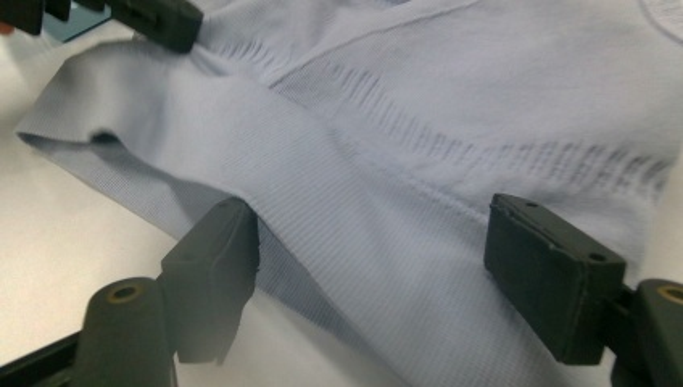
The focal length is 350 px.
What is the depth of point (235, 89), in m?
0.163
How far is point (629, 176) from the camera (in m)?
0.103
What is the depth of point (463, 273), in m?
0.097
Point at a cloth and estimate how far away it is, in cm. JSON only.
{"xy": [356, 112], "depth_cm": 15.6}
